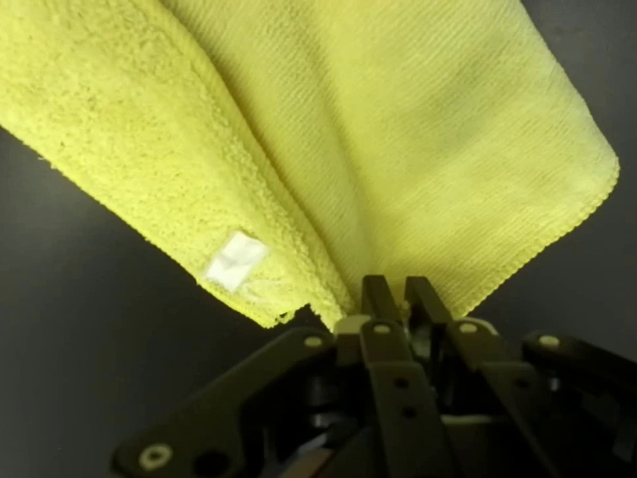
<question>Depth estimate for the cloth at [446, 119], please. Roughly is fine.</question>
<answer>Roughly 17 cm from the viewpoint.</answer>
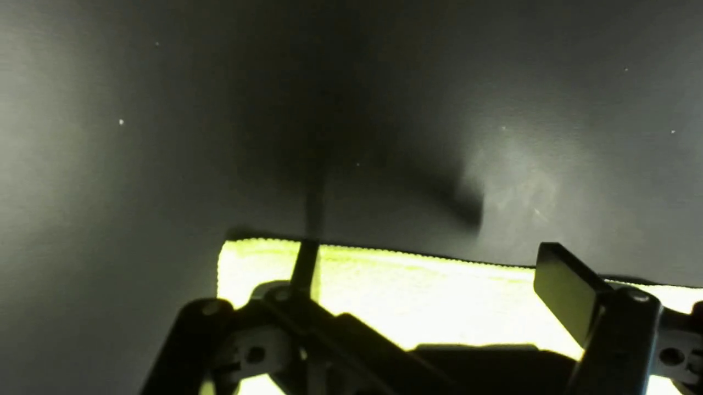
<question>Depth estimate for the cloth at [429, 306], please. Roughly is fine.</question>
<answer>Roughly 20 cm from the viewpoint.</answer>
